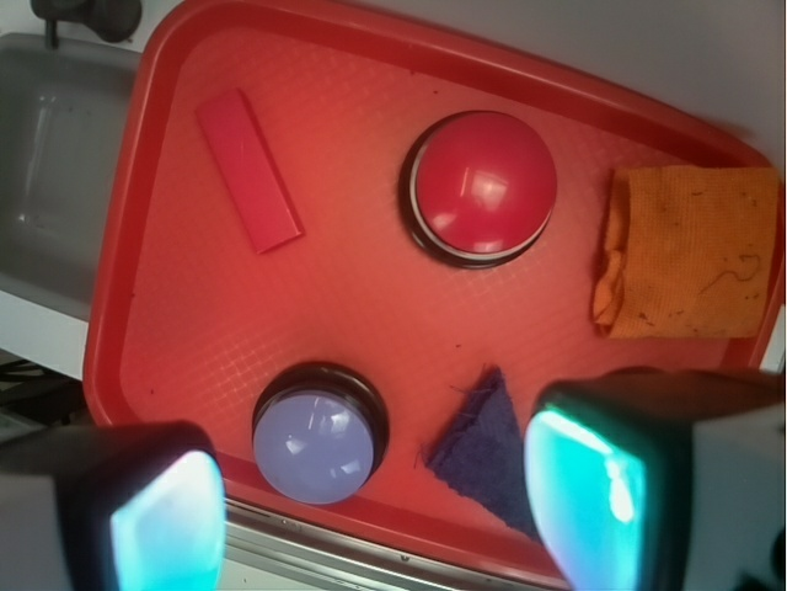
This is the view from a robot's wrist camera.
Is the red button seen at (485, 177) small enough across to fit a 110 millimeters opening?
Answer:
yep
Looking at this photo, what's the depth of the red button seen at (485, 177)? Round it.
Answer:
8 inches
